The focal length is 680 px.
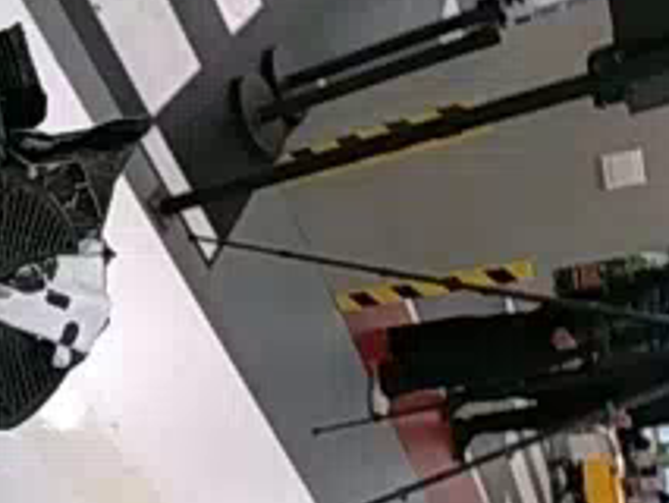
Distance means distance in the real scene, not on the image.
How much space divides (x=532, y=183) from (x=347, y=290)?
0.854 meters

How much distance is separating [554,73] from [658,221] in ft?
2.052

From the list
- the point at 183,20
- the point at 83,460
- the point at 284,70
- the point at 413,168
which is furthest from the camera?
the point at 284,70

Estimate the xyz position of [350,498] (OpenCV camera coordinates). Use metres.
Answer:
(0.060, 0.982, 2.649)

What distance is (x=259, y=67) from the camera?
271.7cm

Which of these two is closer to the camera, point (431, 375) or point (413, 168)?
point (413, 168)

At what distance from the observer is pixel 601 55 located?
1.470m

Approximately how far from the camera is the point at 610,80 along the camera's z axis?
57.11 inches

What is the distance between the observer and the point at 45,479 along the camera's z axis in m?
0.386

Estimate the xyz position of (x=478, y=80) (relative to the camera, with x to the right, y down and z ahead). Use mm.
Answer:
(509, -608, 2517)

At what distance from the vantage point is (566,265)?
2.584 metres

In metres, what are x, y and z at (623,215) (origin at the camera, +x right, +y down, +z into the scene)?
(0.992, -0.120, 2.434)

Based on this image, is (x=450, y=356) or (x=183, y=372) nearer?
(x=183, y=372)

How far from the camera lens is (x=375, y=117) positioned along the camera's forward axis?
258.9 centimetres

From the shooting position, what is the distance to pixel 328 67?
2.499 m

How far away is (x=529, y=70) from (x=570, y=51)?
0.513ft

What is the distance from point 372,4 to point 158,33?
275.7 cm

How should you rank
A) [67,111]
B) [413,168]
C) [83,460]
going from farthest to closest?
1. [413,168]
2. [67,111]
3. [83,460]

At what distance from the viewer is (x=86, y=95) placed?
1.691 m

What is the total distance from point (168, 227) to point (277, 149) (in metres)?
0.848

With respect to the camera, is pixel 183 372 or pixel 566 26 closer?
pixel 183 372

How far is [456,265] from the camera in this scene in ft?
8.809

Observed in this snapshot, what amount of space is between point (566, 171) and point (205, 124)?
123.0 cm
